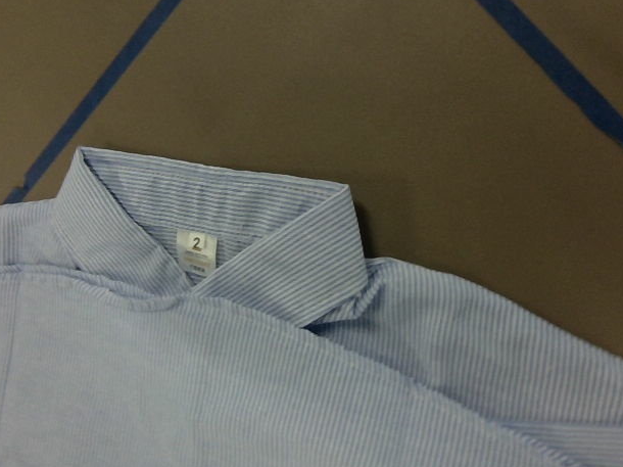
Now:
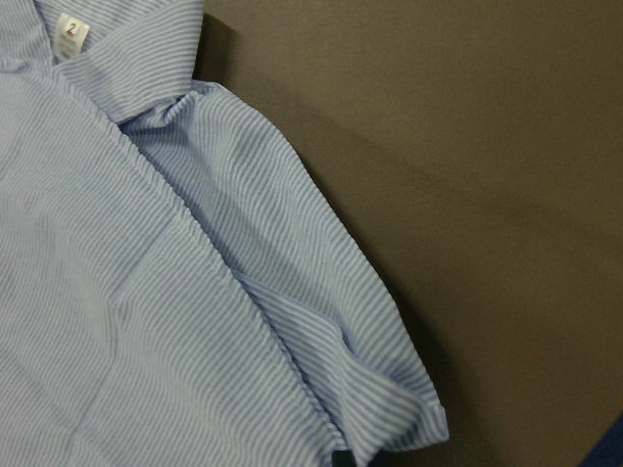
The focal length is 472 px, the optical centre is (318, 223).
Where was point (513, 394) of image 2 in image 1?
out of view
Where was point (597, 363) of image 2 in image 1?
out of view
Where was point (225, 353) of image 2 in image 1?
out of view
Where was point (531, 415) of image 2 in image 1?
out of view
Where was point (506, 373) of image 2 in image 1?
out of view
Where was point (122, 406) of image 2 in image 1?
out of view
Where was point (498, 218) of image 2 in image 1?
out of view
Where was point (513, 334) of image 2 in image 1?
out of view
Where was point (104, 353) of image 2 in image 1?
out of view
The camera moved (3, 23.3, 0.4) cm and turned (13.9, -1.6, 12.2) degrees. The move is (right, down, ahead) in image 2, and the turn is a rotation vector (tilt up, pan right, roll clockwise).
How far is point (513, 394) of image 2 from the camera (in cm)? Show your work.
Match in image 1: out of view, so can't triangulate
Estimated depth ≈ 17.7 cm
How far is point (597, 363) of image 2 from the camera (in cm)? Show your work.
Match in image 1: out of view, so can't triangulate
Estimated depth ≈ 16.9 cm
